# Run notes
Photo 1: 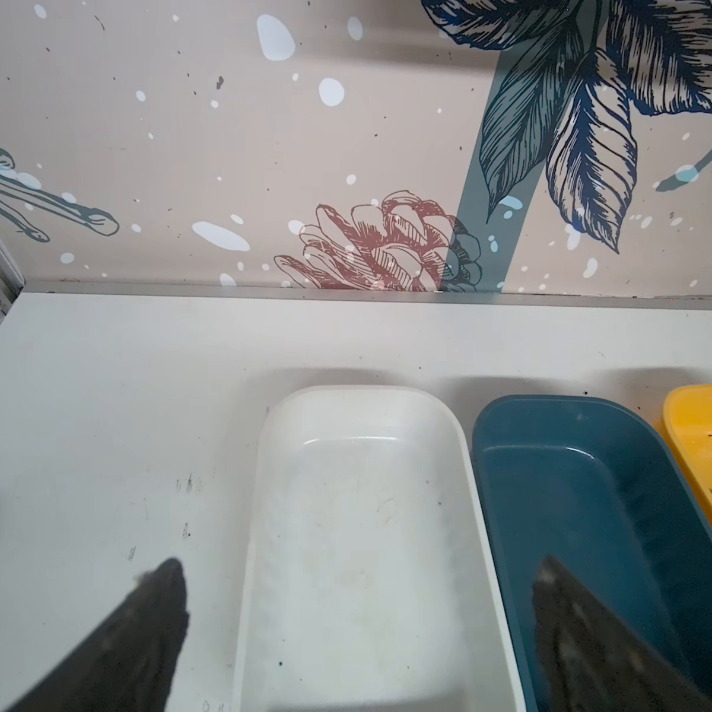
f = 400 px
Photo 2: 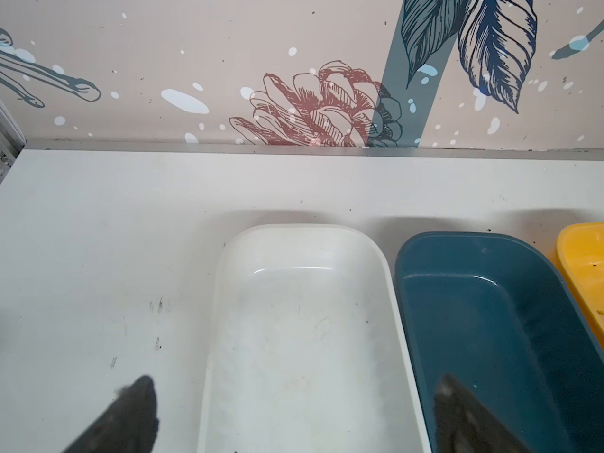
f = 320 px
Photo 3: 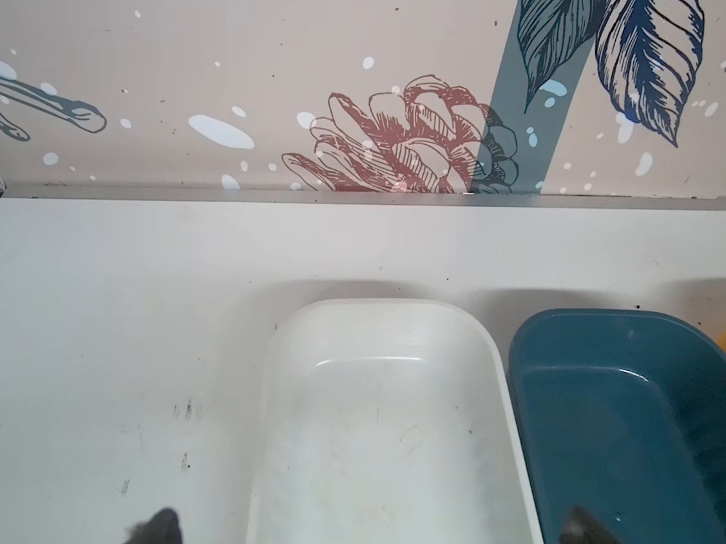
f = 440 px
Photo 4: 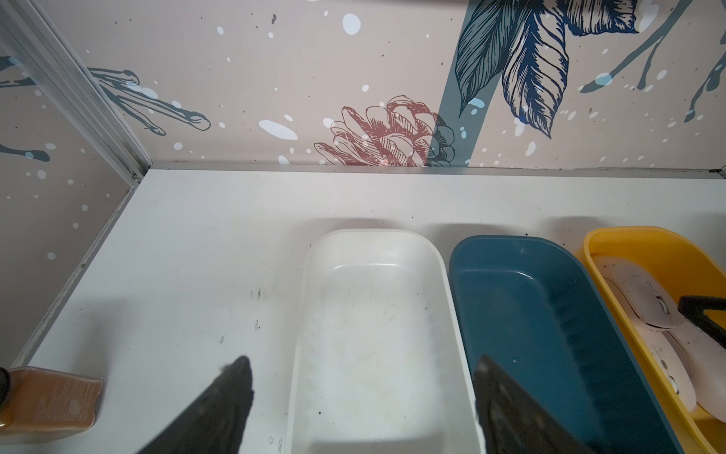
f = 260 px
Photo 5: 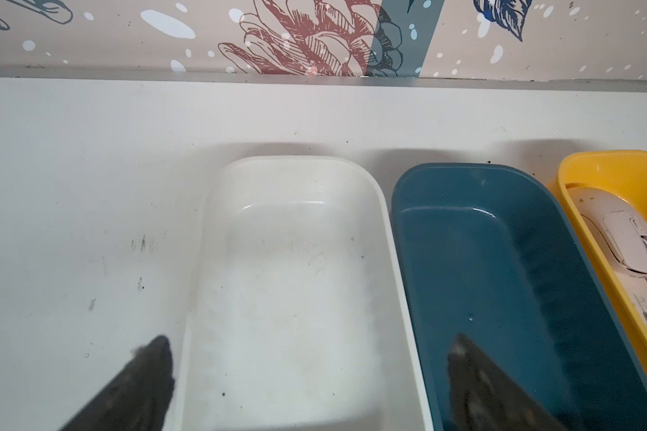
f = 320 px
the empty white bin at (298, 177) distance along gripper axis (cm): 21.9
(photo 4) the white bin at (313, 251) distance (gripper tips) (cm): 21.3
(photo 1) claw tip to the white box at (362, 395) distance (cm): 25.3
